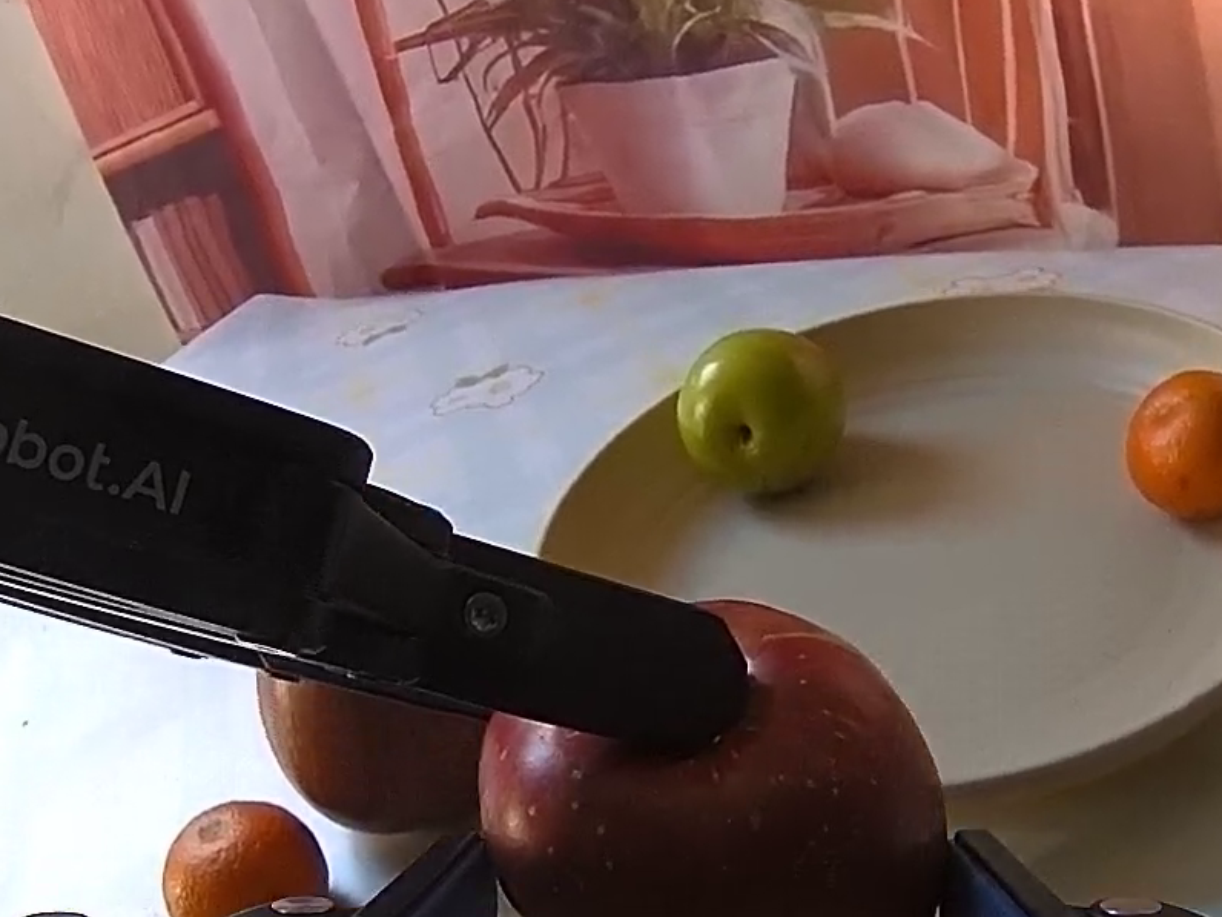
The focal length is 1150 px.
**Does the green apple measure more than 2.2 cm in width?
Options: No | Yes**
Yes

**To reach the pale plate @ [1056, 625], which vertical direction in the picture must the green apple travel?
Options: up | down**
down

**i want the small orange @ [1193, 432] where the pale plate @ [1056, 625] is. how far left/right, up/down and forward/back in camera terms?
Options: 3 cm right, 4 cm up, 0 cm forward | 3 cm left, 4 cm down, 0 cm forward | 3 cm left, 4 cm up, 0 cm forward | 3 cm right, 4 cm down, 0 cm forward**
3 cm left, 4 cm down, 0 cm forward

**hey, in this photo is the green apple on the left or right side of the small orange @ [1193, 432]?
Options: left | right**
left

